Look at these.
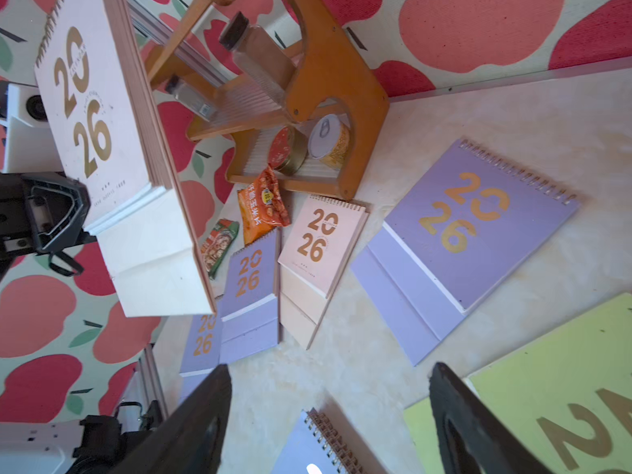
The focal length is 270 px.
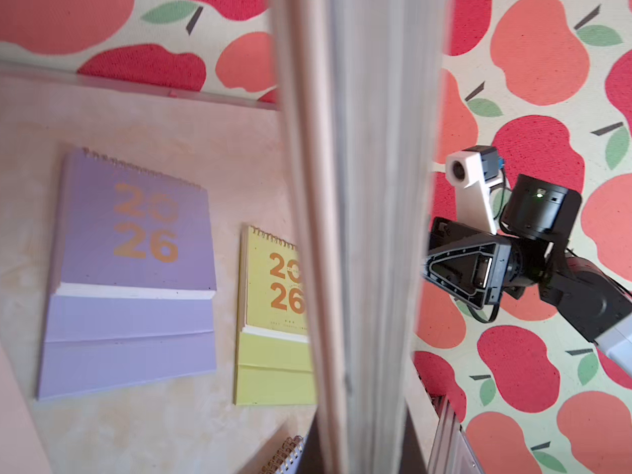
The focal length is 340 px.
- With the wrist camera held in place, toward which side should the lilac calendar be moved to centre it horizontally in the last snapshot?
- Right
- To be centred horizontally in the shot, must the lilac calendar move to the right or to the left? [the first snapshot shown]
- Left
